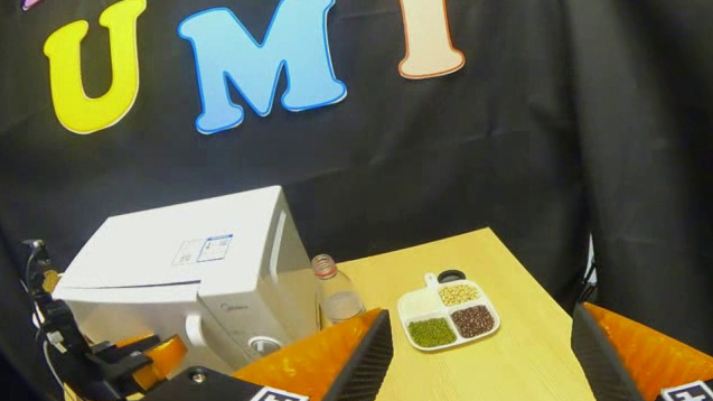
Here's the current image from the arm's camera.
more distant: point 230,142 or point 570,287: Point 570,287.
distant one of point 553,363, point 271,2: Point 271,2.
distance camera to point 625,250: 59.0cm.
